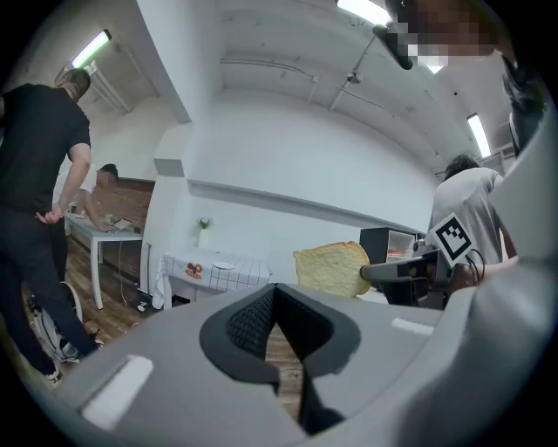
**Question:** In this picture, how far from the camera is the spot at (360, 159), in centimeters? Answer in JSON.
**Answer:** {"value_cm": 158.9}

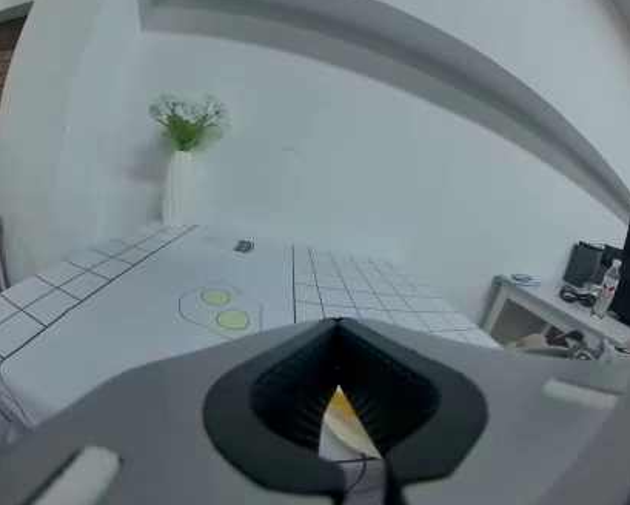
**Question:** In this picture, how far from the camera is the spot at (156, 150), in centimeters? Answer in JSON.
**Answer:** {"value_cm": 60.6}

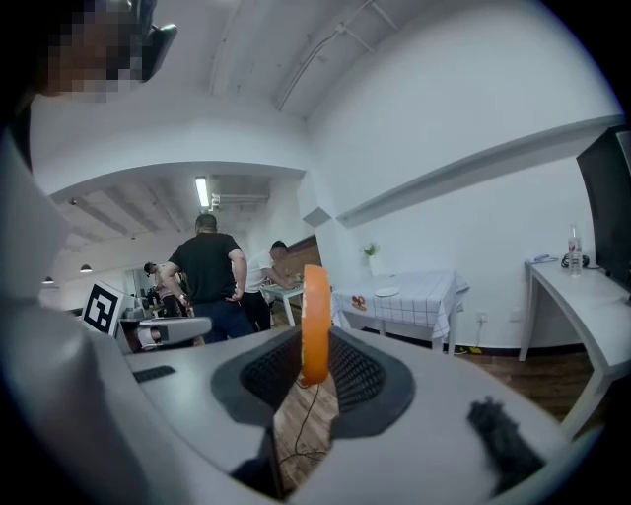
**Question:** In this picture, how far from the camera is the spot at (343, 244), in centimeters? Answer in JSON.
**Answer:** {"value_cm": 171.4}

